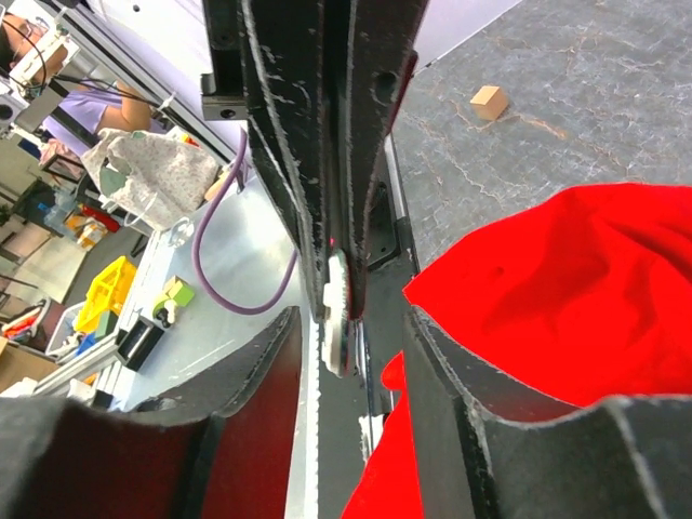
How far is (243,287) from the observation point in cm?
62.7

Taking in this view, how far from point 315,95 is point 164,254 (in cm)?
81.0

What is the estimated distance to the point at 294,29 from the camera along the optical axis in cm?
12.4

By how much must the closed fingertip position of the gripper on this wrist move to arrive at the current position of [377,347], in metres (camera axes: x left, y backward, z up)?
(-0.026, -0.262, -0.060)

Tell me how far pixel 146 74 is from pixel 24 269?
4.564 meters

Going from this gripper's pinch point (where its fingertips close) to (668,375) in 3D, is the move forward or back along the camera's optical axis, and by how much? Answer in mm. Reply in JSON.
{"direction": "forward", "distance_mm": 107}

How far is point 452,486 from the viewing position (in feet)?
0.239

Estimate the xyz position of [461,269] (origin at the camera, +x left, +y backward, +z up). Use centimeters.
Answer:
(-9.6, -38.8, -0.9)

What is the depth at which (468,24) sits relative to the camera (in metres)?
0.656

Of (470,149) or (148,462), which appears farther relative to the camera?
(470,149)

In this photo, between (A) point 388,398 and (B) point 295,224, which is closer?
(B) point 295,224

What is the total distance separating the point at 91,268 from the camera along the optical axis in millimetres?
4075

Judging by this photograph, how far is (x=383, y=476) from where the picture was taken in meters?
0.327

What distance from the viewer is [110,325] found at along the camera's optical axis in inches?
101.85

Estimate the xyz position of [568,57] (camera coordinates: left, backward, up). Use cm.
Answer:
(-23.1, -47.7, 20.9)

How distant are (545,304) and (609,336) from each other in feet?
0.154

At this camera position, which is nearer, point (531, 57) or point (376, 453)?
point (376, 453)

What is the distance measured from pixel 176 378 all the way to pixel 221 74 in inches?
19.84

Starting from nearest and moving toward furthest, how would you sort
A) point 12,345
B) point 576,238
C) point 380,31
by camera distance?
point 380,31
point 576,238
point 12,345

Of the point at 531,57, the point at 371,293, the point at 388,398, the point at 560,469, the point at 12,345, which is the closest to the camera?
the point at 560,469

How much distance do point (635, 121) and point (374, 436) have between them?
0.332 meters

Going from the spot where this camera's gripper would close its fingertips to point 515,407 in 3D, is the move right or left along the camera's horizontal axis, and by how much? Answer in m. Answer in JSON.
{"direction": "right", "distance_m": 0.024}

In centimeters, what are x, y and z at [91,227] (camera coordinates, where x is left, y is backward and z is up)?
(240.9, -446.3, 30.2)

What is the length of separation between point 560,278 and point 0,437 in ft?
1.128

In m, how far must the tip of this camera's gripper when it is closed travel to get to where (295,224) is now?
0.050

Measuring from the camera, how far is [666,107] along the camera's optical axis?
36.6cm

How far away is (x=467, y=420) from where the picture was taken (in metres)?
0.065
